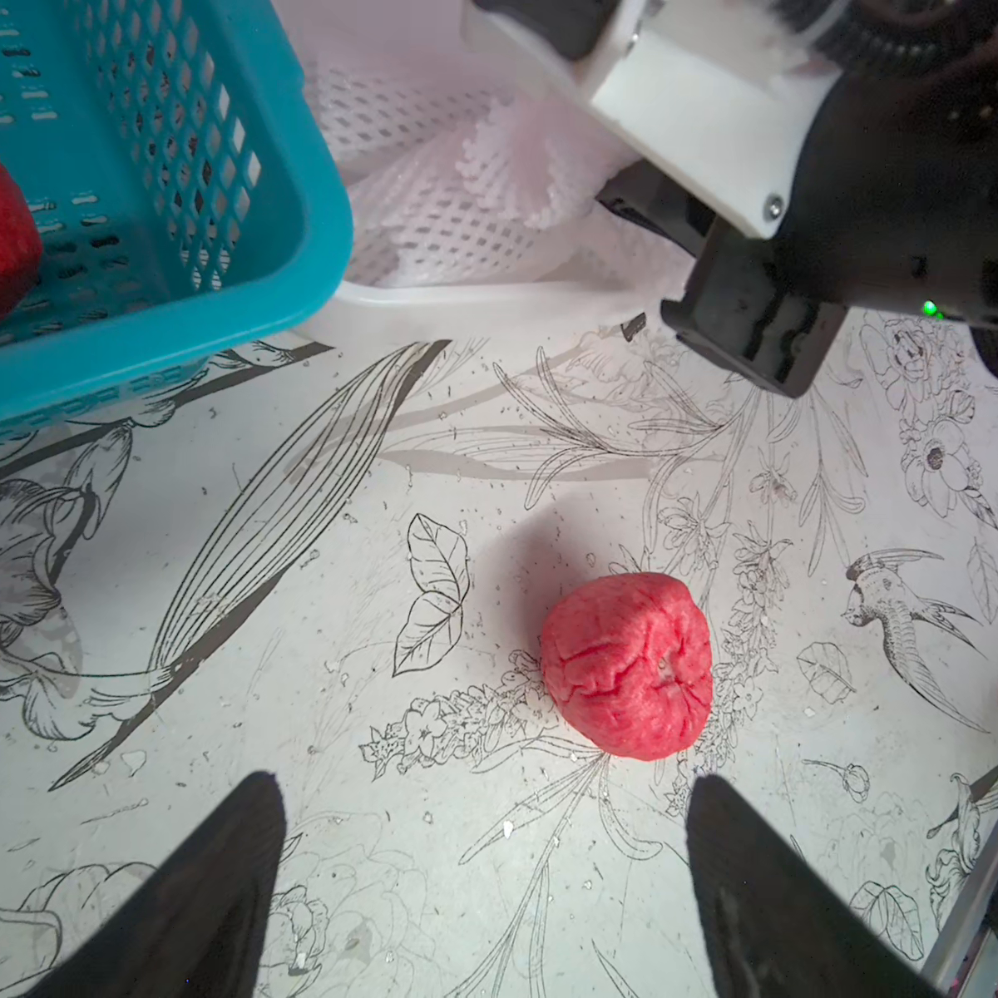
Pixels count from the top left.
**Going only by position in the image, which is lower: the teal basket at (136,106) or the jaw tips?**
The jaw tips.

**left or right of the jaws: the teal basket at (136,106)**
Left.

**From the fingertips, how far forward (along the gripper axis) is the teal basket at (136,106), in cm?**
18.2 centimeters.

